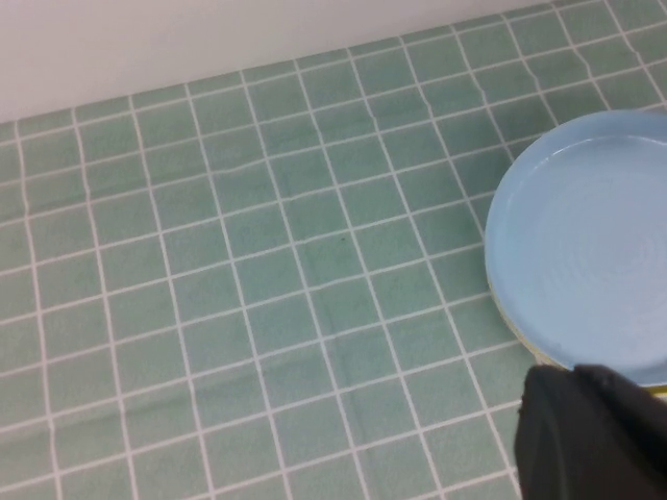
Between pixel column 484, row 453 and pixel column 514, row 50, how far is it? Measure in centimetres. 37.8
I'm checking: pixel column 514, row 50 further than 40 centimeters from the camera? Yes.
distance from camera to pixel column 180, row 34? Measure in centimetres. 55.4
